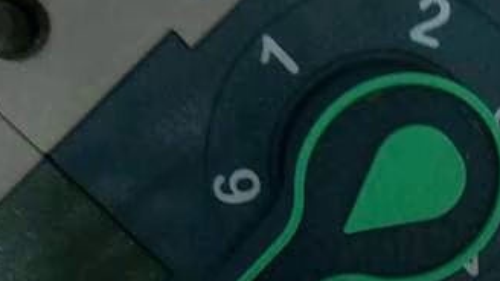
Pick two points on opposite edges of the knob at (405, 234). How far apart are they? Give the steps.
Real span: about 3.8 cm
Edge pixels: (294, 185), (468, 262)
Span in pixels = sqrt((468 - 294)^2 + (262 - 185)^2) = 190 px
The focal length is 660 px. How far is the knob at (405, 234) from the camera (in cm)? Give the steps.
Depth = focal length * real span / span in pixels = 660 * 3.8 / 190 = 13.2 cm
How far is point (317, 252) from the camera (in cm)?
13.0
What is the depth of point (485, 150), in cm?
12.6
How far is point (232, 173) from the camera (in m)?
0.14
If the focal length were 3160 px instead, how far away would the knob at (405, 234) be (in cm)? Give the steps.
Depth = focal length * real span / span in pixels = 3160 * 3.8 / 190 = 63.2 cm
